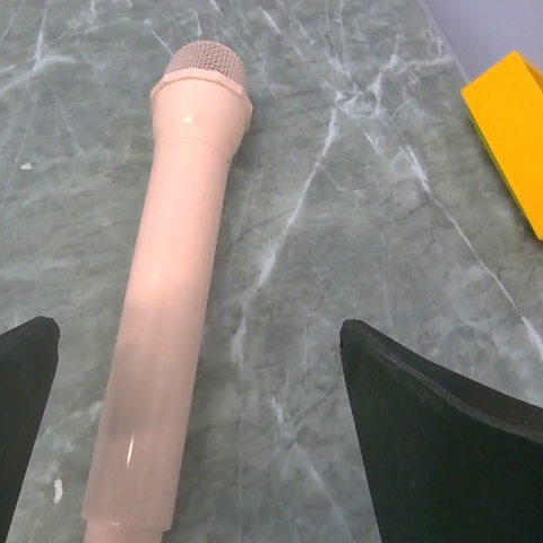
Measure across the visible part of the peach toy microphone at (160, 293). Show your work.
Real span ≈ 3.2 cm
Opposite edges: (127, 288), (207, 301)
Span in pixels = sqrt((207 - 127)^2 + (301 - 288)^2) = 81 px
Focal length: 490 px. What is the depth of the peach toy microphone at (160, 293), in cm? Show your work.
Depth = focal length * real span / span in pixels = 490 * 3.2 / 81 = 19.4 cm
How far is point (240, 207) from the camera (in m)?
0.248
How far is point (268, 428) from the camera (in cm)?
20.1
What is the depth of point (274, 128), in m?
0.274
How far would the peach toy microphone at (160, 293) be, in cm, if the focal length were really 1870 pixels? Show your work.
Depth = focal length * real span / span in pixels = 1870 * 3.2 / 81 = 73.9 cm
